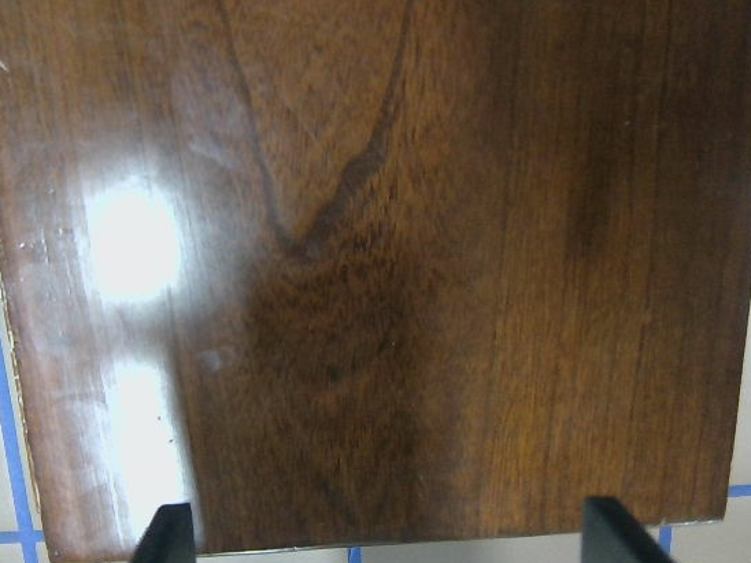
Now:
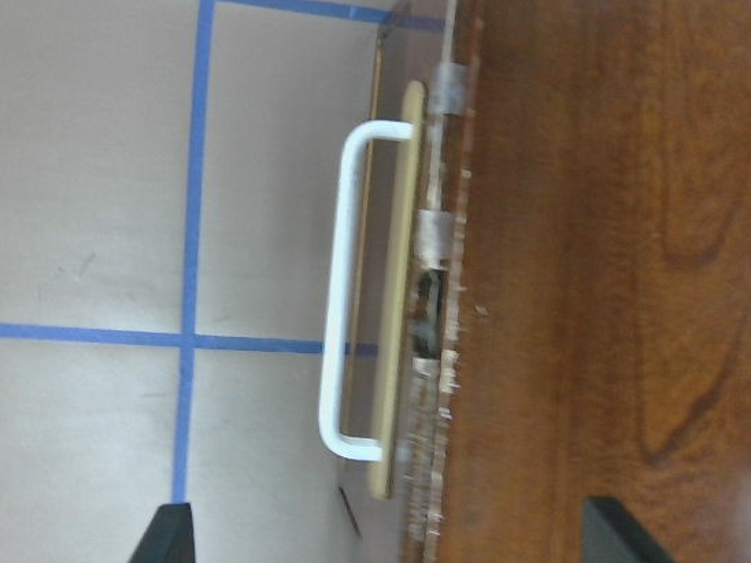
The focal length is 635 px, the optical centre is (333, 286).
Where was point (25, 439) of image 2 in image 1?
out of view
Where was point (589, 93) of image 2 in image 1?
out of view
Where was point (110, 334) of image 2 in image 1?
out of view
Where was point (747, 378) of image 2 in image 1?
[423, 125]
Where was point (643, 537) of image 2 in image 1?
on the gripper
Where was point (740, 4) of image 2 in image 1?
out of view
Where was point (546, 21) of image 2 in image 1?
out of view
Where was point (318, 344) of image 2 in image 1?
hidden
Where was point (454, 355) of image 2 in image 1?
out of view
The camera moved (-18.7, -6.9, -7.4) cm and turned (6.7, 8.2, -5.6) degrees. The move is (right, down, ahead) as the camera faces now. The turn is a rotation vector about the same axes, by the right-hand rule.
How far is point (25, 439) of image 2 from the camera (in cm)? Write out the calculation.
Match in image 1: out of view, so can't triangulate
Estimated depth ≈ 44.6 cm
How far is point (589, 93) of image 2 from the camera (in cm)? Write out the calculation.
Match in image 1: out of view, so can't triangulate
Estimated depth ≈ 26.1 cm
